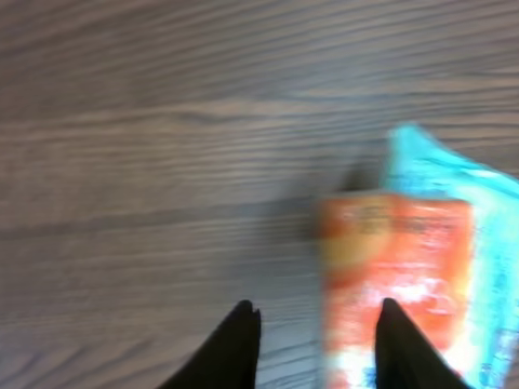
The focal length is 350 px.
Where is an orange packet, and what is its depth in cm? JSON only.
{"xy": [397, 238], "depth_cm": 12.8}
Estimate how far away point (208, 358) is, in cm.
6.6
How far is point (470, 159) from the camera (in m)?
0.244
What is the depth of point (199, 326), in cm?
25.2
